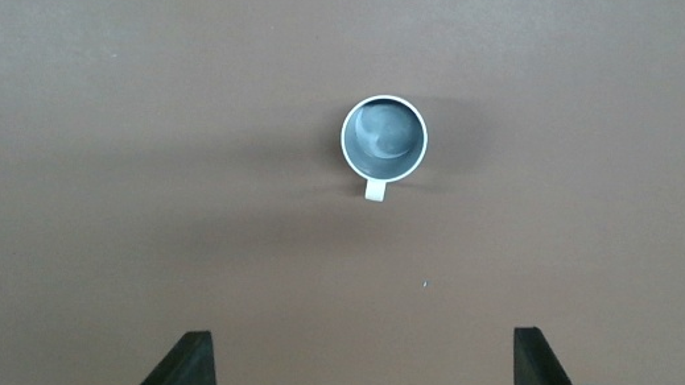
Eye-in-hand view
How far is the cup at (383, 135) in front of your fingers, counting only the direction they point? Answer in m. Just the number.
0.417
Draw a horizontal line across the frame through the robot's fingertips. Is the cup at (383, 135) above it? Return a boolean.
True
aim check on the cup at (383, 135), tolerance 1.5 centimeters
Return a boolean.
False
